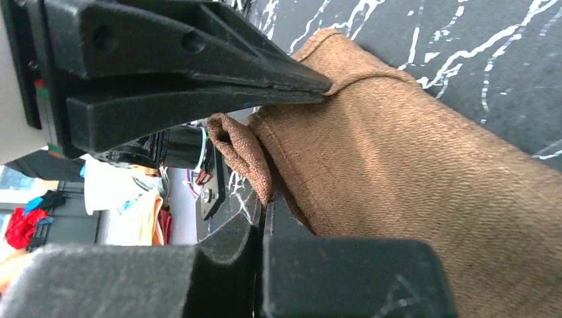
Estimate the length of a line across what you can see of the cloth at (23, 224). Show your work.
Real span ≈ 19.3 cm
Opposite edges: (13, 213), (32, 233)
Span in pixels = √((32 − 13)² + (233 − 213)²) = 28 px
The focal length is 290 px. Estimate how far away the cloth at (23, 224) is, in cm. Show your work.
Depth = focal length × real span ÷ span in pixels = 290 × 19.3 ÷ 28 = 199.9 cm
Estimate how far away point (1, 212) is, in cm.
207.0
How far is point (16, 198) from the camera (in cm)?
211.4
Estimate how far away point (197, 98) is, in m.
0.129
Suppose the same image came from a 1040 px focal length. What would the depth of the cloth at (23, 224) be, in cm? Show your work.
Depth = focal length × real span ÷ span in pixels = 1040 × 19.3 ÷ 28 = 716.9 cm
